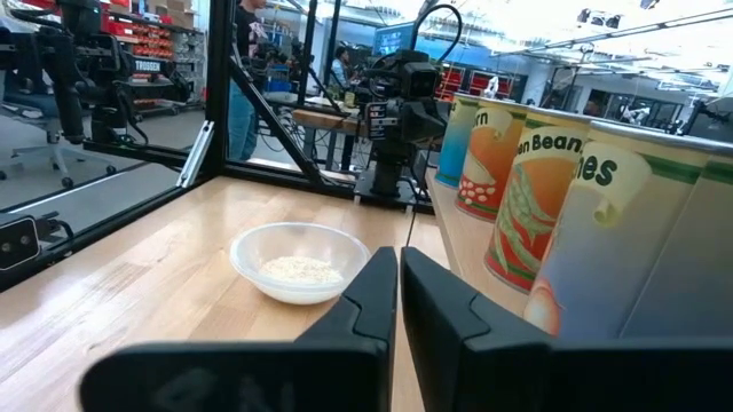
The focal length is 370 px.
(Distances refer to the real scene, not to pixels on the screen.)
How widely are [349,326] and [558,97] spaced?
5403mm

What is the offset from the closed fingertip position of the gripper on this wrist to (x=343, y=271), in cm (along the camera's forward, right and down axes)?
(35.0, -3.8, 6.4)

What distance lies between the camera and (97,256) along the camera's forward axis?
426 millimetres

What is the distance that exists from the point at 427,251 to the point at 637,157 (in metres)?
0.490

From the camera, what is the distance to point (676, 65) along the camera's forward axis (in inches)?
166.07

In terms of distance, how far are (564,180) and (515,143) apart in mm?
115

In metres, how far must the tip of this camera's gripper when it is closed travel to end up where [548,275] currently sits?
0.074

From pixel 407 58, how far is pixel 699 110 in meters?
3.788

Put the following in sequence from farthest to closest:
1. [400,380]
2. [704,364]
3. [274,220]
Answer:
[274,220] > [400,380] > [704,364]

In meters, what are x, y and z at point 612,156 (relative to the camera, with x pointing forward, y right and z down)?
(0.123, 0.084, -0.017)

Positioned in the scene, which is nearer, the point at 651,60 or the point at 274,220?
the point at 274,220

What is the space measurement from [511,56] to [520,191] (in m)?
5.102

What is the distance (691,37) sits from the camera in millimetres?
4100

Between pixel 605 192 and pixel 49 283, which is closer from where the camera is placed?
pixel 605 192

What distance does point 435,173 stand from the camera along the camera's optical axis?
0.432m

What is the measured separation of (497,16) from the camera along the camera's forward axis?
444.2cm

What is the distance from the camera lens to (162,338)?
32.5cm

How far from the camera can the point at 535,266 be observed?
20.4 cm

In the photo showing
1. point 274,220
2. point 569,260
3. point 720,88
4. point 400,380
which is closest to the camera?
point 569,260

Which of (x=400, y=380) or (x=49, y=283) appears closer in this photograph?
(x=400, y=380)

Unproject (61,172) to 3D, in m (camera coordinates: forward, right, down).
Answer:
(2.723, -2.278, -0.252)

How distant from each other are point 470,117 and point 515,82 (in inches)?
193.96

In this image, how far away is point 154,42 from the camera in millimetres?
4419

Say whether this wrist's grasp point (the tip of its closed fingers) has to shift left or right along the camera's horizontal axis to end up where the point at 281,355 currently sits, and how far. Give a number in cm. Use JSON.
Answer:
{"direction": "left", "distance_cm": 1.8}

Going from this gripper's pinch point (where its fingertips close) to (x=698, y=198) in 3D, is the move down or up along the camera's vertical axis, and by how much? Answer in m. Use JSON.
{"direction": "up", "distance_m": 0.021}

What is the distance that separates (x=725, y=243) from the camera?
10.9cm

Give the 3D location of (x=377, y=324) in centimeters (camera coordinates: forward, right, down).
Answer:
(6.2, 0.2, 2.0)
